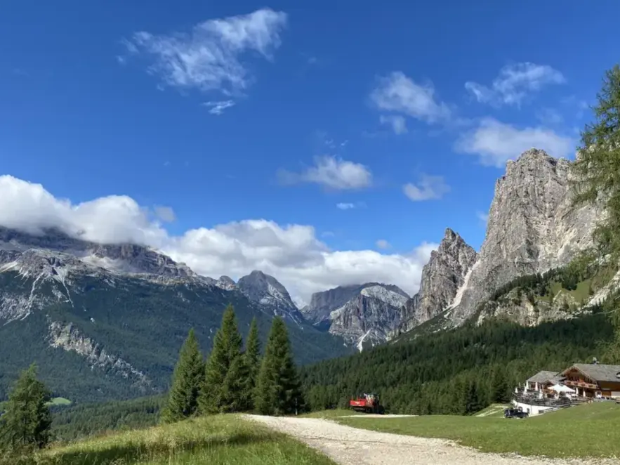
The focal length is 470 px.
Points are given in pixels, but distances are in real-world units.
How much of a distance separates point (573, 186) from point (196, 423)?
24.2 metres

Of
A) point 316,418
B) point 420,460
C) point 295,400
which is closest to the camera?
point 420,460

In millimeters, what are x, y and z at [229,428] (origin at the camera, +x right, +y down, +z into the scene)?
(-3770, 9214, 22024)

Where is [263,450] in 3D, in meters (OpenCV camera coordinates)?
(-1.25, 5.85, 12.60)

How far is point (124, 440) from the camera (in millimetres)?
17088

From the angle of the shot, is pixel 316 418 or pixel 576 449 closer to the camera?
pixel 576 449

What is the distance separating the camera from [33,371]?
1953 inches

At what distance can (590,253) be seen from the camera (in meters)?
18.9

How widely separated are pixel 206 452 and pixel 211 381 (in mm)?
44507

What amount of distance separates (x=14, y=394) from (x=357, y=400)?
146 feet

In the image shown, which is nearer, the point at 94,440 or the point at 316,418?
the point at 94,440

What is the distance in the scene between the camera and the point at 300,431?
89.8 ft

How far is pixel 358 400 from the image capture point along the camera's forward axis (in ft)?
227

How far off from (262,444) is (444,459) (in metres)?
8.24

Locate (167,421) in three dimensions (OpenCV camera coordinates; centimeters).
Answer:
(-1655, 2193, 5426)

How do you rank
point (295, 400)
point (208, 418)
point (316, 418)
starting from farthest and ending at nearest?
point (295, 400) > point (316, 418) > point (208, 418)

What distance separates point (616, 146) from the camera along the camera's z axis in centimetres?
1844

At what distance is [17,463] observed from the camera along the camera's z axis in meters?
9.99

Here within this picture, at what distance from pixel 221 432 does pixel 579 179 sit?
1856 cm

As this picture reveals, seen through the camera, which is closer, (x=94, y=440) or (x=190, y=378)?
(x=94, y=440)

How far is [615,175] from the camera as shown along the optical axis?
18159mm

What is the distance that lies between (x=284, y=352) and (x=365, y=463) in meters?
39.8

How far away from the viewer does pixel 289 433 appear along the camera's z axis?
80.4ft
